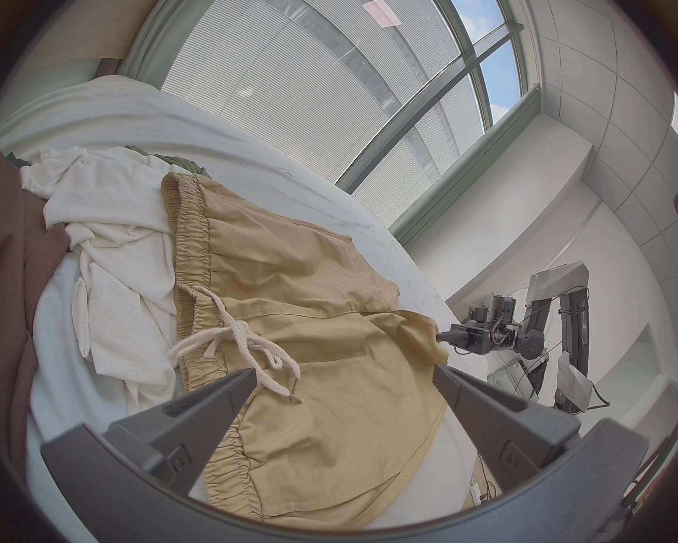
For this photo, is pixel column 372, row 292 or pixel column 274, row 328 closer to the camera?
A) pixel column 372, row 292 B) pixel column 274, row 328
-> B
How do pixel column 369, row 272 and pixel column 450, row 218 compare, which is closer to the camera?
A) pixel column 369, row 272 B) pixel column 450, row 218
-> A
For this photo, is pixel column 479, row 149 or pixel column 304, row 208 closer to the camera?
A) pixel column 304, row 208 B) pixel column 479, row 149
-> A
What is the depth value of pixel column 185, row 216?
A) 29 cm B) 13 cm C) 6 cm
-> B
